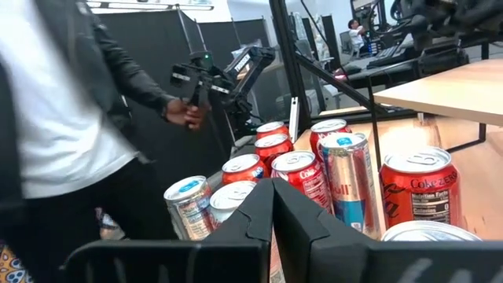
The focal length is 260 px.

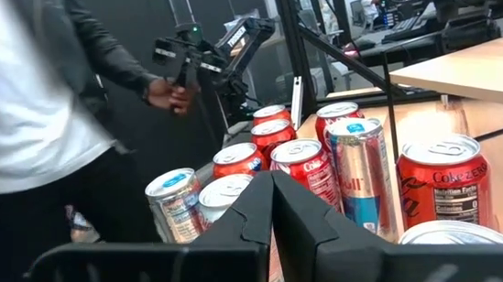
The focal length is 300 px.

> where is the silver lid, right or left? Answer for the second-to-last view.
right
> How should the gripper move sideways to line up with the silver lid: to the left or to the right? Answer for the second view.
right
